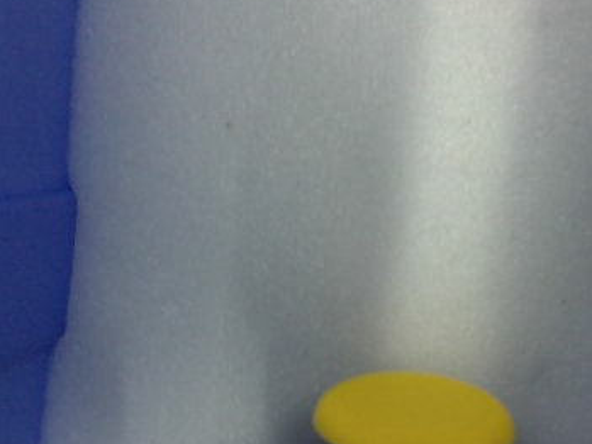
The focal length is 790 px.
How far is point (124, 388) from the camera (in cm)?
17.8
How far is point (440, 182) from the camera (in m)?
0.170
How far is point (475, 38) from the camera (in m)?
0.166
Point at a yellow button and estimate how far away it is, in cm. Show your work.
Pixel: (424, 427)
Edges: (314, 426), (513, 426)
Size in the image = 513 - 314 = 199 px
Real size ~ 4.3 cm
Depth = focal length * real size / size in the image = 790 * 4.3 / 199 = 17.1 cm
